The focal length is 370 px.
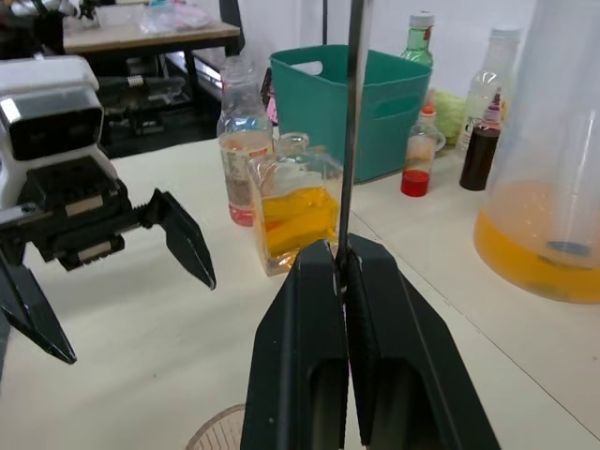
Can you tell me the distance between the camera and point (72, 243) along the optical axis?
209mm

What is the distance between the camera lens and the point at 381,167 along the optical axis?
1.800ft

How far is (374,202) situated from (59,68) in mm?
404

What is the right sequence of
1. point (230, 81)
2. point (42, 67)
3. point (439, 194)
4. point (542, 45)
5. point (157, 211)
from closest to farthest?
1. point (42, 67)
2. point (157, 211)
3. point (542, 45)
4. point (230, 81)
5. point (439, 194)

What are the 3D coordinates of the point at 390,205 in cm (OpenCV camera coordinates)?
(12.6, -2.1, 50.6)

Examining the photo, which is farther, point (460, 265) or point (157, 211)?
point (460, 265)

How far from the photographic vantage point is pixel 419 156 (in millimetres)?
500

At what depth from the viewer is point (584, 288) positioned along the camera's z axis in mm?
350

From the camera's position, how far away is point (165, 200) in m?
0.233

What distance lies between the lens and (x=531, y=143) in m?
0.333

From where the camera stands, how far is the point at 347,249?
8.2cm

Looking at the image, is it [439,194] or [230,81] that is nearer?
[230,81]

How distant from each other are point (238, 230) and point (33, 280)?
0.285 meters

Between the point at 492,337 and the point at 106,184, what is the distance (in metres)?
0.334

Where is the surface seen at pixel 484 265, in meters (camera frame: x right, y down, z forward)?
(0.207, 0.050, 0.408)

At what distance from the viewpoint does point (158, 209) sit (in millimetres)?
237

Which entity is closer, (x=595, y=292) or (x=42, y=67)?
(x=42, y=67)

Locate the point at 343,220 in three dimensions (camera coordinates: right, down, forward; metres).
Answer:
(0.011, 0.000, 0.088)

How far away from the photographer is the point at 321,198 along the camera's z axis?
36.7 centimetres

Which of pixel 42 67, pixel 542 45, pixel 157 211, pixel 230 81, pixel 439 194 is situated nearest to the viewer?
pixel 42 67

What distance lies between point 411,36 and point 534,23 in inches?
13.80

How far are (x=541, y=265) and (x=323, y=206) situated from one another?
0.221 metres
